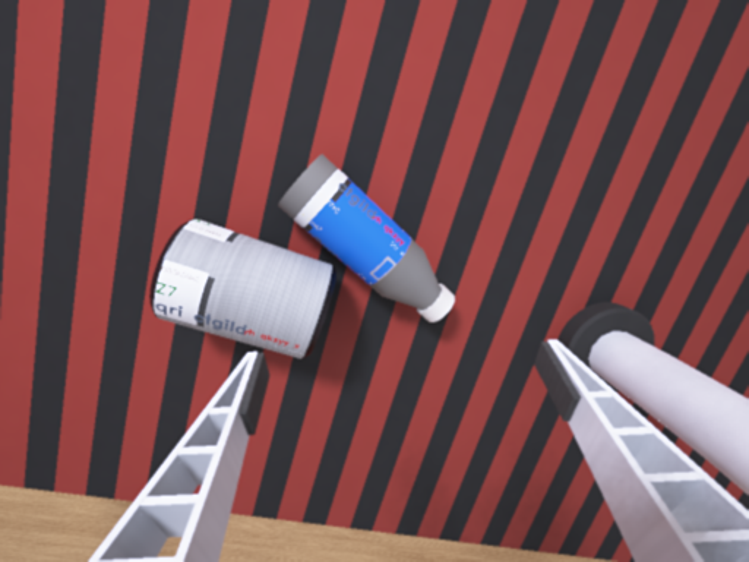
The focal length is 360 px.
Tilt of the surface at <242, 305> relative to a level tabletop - 3 deg
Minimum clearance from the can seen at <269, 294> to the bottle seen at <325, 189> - 0.7 centimetres
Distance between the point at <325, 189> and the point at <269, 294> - 7.9 centimetres
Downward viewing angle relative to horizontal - 73 deg
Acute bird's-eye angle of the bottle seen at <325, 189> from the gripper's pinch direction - 45 deg
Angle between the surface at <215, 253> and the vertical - 45 deg
